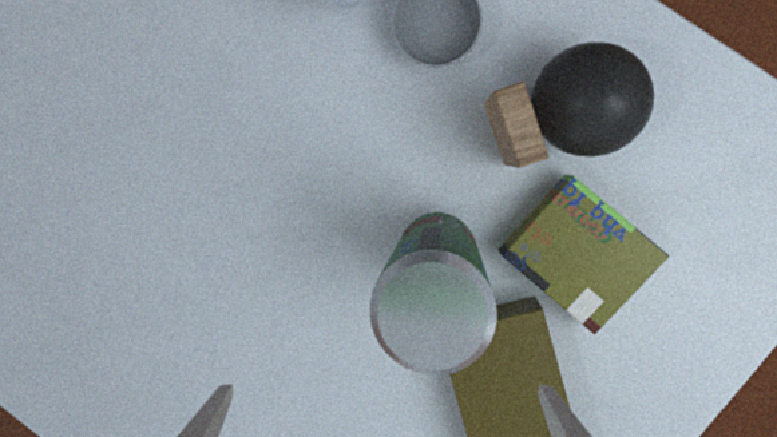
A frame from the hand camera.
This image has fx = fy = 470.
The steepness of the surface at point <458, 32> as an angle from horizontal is 0°.
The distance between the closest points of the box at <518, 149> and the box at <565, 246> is 1 in.
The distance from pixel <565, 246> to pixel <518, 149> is 3 in.
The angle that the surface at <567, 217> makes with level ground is 0°.
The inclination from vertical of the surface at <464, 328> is 90°.
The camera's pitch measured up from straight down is 11°.
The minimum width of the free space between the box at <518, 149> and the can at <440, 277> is 2 in.
